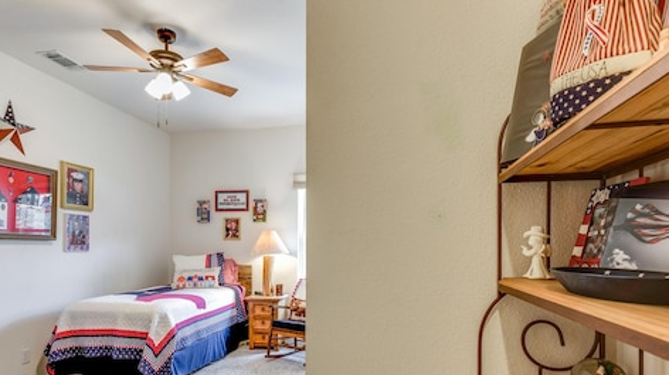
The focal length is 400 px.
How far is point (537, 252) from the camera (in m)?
0.90
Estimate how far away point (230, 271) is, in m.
5.03
